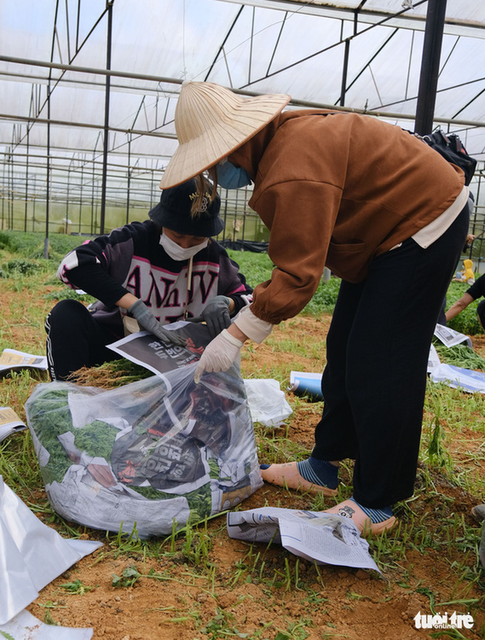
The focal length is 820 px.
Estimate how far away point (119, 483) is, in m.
2.330
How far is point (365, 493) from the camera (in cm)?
242.0
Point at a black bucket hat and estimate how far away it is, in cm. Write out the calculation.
Pixel: (181, 211)
Edges: (156, 205), (221, 220)
Size in pixels = √((221 - 156)² + (220 - 205)²) = 67 px
Physical size ≈ 23.6 cm
Depth = focal length × physical size / size in pixels = 820 × 23.6 / 67 = 288.8 cm
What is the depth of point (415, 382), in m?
2.340
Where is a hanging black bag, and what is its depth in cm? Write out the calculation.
Pixel: (452, 151)
Edges: (415, 133), (474, 171)
Size in pixels = √((474 - 415)² + (171 - 133)²) = 70 px
Physical size ≈ 20.7 cm
Depth = focal length × physical size / size in pixels = 820 × 20.7 / 70 = 242.5 cm
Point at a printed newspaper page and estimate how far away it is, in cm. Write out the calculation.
Pixel: (305, 535)
Edges: (228, 516), (376, 564)
Size in pixels = √((376 - 228)² + (564 - 516)²) = 156 px
Physical size ≈ 42.6 cm
Depth = focal length × physical size / size in pixels = 820 × 42.6 / 156 = 223.9 cm
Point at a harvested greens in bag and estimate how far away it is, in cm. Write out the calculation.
Pixel: (144, 450)
Edges: (37, 453), (255, 446)
Size in pixels = √((255 - 37)² + (453 - 446)²) = 218 px
Physical size ≈ 65.0 cm
Depth = focal length × physical size / size in pixels = 820 × 65.0 / 218 = 244.5 cm
